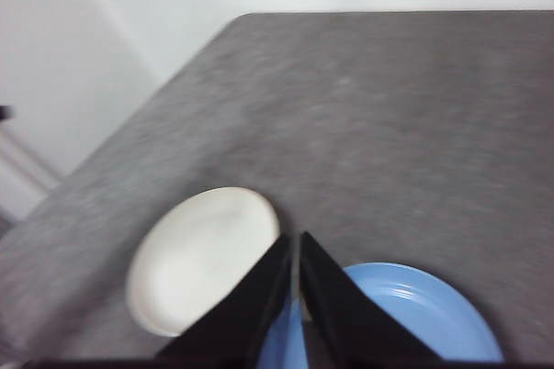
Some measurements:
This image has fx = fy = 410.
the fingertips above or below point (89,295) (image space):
above
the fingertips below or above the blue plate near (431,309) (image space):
above
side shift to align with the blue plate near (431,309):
right by 5 inches
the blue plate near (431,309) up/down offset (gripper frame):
down by 8 inches
